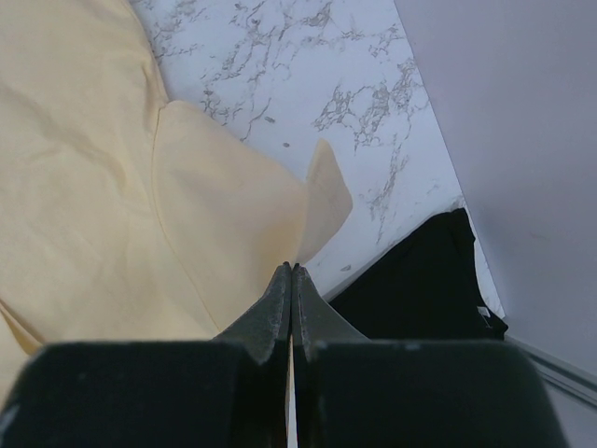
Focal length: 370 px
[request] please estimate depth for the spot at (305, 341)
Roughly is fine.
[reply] Roughly 8 cm.
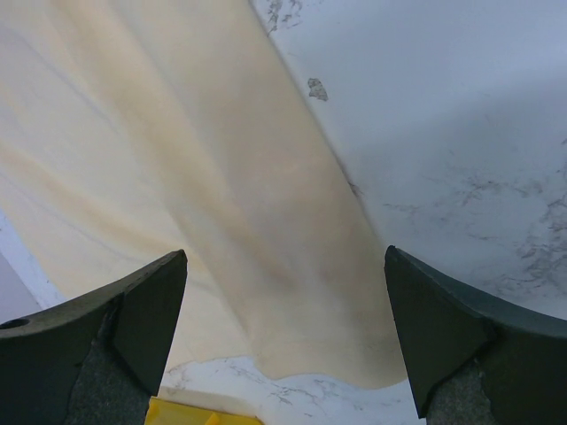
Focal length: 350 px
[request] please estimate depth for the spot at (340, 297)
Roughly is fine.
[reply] Roughly 19 cm.
